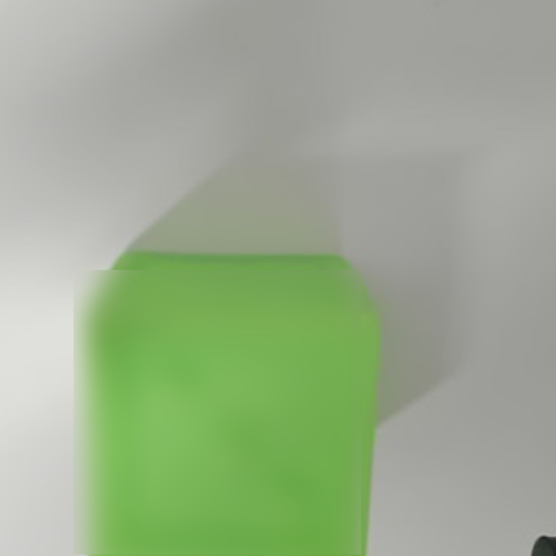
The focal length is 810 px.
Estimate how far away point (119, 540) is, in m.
0.159
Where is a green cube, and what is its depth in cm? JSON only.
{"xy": [232, 365], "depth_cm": 14.9}
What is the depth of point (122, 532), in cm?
15.8
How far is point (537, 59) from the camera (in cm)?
18.0
